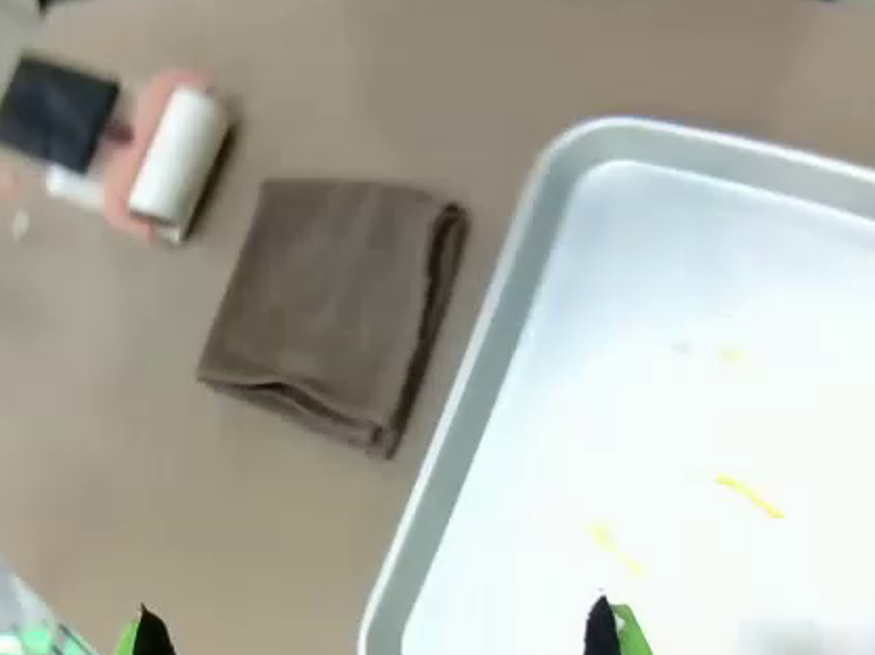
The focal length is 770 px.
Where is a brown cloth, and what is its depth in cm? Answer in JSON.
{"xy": [336, 299], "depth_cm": 49.1}
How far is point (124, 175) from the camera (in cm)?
56.3
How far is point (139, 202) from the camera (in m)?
0.553
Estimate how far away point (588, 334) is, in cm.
40.3
